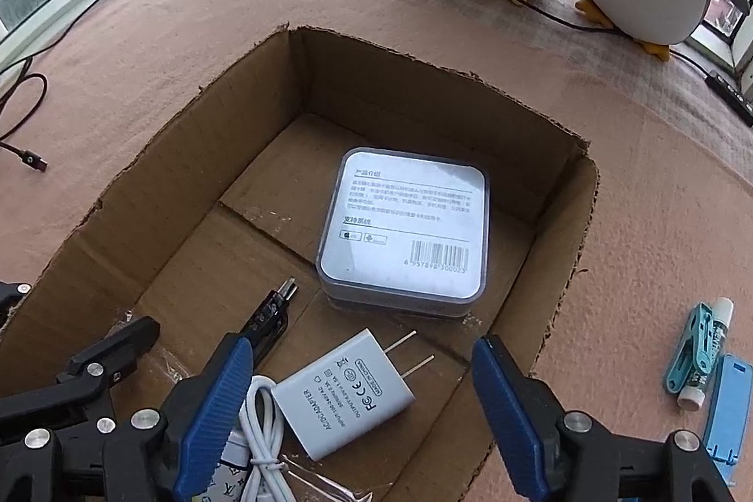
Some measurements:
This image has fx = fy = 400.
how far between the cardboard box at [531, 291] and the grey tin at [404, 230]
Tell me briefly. Close to 0.06 metres.
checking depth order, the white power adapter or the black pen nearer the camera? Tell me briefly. The closer one is the white power adapter.
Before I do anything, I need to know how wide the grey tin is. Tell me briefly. About 0.07 metres across.
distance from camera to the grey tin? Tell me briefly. I'd say 0.17 metres.
